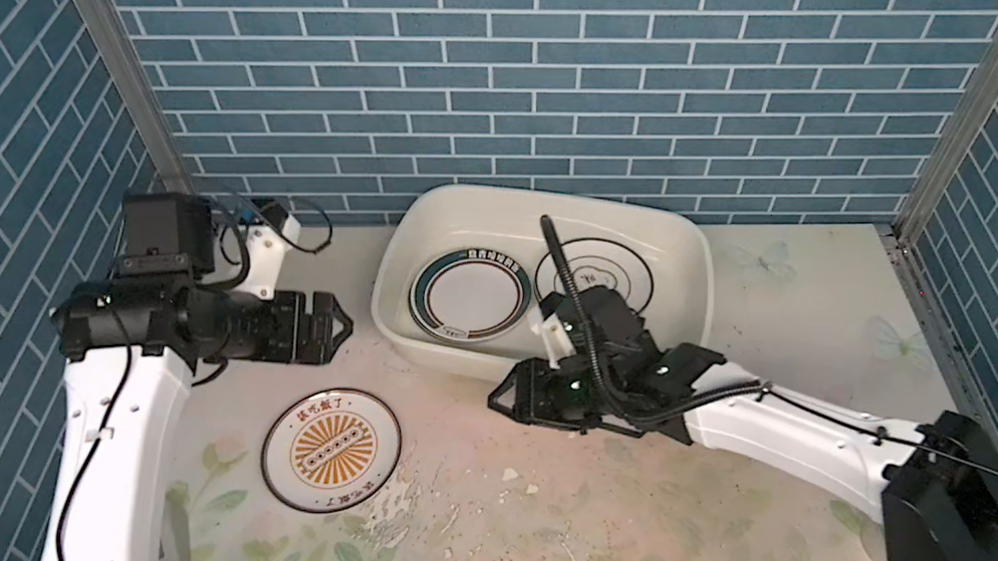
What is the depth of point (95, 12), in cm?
94.2
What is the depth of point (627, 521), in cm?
91.7
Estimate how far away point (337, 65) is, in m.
1.034
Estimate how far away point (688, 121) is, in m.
1.111
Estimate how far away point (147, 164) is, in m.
1.109
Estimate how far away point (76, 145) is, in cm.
93.2
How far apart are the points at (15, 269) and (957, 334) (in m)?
1.281
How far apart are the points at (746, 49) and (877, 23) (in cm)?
17.1
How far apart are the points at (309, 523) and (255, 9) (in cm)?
66.7
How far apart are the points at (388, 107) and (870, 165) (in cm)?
76.2
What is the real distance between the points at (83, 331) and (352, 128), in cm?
69.2
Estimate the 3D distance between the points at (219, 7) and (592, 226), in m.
0.608
